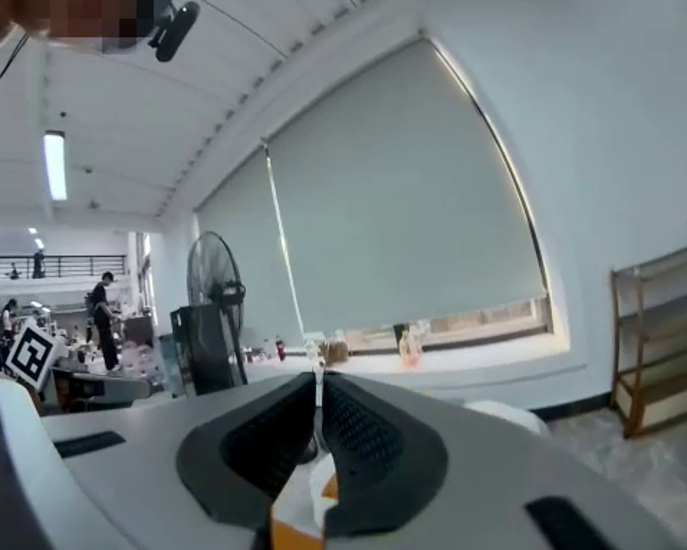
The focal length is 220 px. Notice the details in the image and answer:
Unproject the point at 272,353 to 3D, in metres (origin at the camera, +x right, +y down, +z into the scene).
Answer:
(-0.655, 0.749, 1.916)

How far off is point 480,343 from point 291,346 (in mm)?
1510

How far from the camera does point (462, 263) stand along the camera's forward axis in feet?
3.934

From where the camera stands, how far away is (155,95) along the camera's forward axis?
3.740 ft

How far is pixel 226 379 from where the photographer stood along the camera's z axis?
6.096 feet

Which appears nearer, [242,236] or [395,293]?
[395,293]

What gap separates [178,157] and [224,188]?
2.383 feet

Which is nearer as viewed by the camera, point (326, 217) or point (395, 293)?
point (395, 293)

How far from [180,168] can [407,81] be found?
2802mm

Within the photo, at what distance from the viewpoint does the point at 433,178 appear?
1237 millimetres

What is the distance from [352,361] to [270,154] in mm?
2035

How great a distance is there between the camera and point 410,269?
1.352 meters

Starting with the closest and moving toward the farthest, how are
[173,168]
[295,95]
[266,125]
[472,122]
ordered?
1. [472,122]
2. [295,95]
3. [266,125]
4. [173,168]

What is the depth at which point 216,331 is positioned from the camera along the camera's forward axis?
1.881 m

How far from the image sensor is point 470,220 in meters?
1.160

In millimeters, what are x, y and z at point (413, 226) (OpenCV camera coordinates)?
(441, -303, 1326)

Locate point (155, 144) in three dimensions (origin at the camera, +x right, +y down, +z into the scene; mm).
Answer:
(-2053, -1446, 1653)

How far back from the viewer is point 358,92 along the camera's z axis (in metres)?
1.403

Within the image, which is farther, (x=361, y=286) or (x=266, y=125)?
(x=266, y=125)

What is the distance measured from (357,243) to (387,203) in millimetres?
346

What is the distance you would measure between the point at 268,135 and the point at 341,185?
3.597ft

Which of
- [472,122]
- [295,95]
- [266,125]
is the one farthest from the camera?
[266,125]

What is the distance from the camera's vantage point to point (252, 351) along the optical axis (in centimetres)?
215.9
